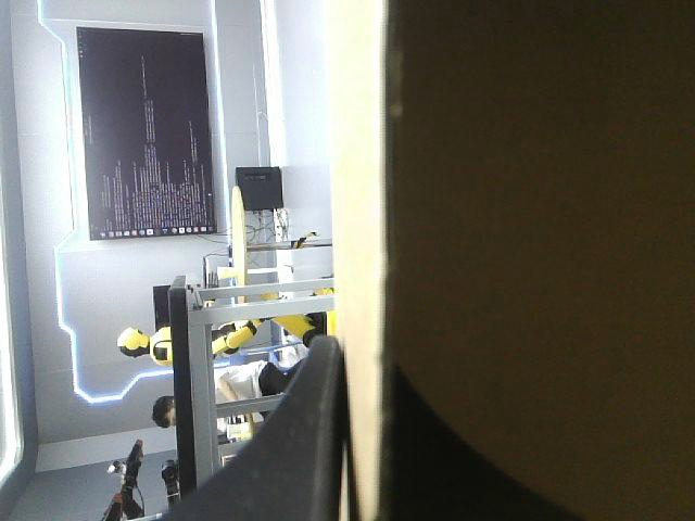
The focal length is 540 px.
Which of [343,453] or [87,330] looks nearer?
[343,453]

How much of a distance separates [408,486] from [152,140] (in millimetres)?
4861

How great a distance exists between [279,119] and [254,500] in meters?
4.79

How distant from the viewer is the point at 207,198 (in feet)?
15.41

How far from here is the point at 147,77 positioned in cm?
453.4

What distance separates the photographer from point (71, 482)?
4.34 m

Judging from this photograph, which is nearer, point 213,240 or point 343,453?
point 343,453

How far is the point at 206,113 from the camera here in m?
4.64

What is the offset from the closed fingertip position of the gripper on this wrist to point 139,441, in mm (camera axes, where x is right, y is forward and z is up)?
(-825, 2071, -810)

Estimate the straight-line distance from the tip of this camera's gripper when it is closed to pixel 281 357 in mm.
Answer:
3835

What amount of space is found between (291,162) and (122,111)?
1506 millimetres

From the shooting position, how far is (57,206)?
14.763ft

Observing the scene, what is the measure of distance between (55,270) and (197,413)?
11.860ft

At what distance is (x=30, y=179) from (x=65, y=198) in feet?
0.98

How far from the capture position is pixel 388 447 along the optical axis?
0.07m

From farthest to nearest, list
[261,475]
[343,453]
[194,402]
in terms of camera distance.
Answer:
[194,402]
[343,453]
[261,475]

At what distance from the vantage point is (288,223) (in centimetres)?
452.6

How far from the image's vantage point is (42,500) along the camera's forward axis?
411.5 cm

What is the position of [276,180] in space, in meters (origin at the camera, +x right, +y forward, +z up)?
(-0.585, 4.687, 0.464)

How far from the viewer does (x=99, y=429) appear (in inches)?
183.85

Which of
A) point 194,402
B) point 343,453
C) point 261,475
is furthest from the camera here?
point 194,402

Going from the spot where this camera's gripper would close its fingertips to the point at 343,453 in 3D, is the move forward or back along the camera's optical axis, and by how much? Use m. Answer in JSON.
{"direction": "back", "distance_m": 0.024}

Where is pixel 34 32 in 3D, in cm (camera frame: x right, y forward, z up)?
(-250.0, 439.1, 163.5)

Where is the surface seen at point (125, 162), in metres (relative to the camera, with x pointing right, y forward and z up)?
(-1.831, 4.544, 0.601)

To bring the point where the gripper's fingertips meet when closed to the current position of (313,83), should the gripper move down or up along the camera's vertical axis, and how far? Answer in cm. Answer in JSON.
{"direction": "up", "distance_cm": 106.6}

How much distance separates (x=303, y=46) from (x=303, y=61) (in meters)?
0.10
